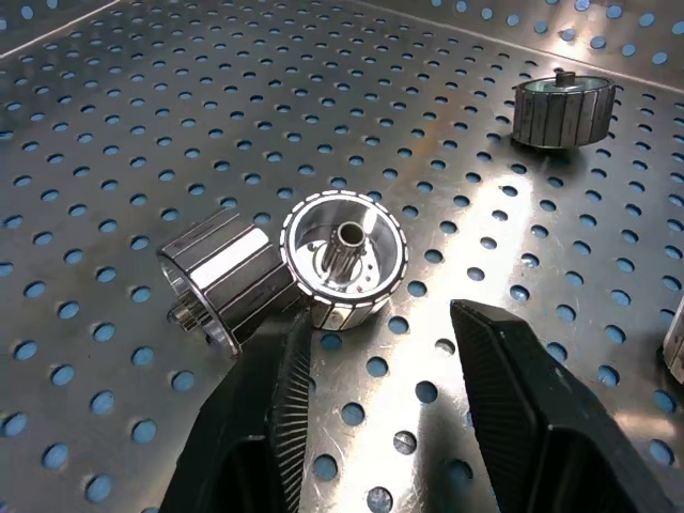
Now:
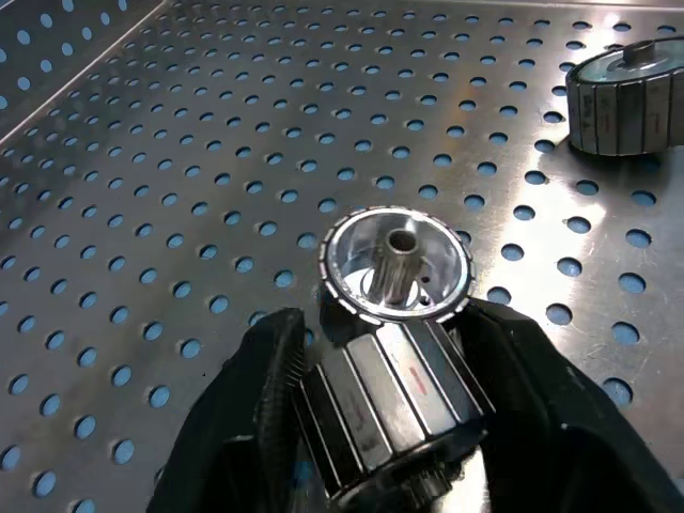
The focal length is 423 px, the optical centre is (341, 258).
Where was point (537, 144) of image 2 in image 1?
[487, 136]
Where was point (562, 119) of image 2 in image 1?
[509, 122]
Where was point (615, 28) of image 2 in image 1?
[553, 70]
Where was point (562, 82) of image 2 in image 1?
[512, 98]
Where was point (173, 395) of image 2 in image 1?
hidden
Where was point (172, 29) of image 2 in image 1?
out of view
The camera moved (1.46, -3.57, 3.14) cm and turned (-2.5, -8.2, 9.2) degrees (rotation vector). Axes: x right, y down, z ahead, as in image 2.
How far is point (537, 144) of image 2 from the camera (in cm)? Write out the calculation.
In image 1: (487, 136)
Lens distortion: small
With the camera's turn undone = (487, 136) rotated by (2.5, 8.2, -9.2) degrees = (536, 79)
Shift in y = 79 − 144 = -65 px
Pixels from centre = 79 − 258 = -179 px
Depth = (focal length × move down − pixels from centre × move ahead) ÷ shift = (423 × (-3.57) − (-179) × 3.14) ÷ (-65) = (-1510.11 − (-562.06)) ÷ (-65) = -948.05 ÷ (-65) = 14.6 cm
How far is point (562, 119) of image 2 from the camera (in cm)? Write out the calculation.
In image 1: (509, 122)
Lens distortion: small
With the camera's turn undone = (509, 122) rotated by (2.5, 8.2, -9.2) degrees = (559, 59)
Shift in y = 59 − 119 = -60 px
Pixels from centre = 59 − 258 = -199 px
Depth = (focal length × move down − pixels from centre × move ahead) ÷ shift = (423 × (-3.57) − (-199) × 3.14) ÷ (-60) = (-1510.11 − (-624.86)) ÷ (-60) = -885.25 ÷ (-60) = 14.8 cm
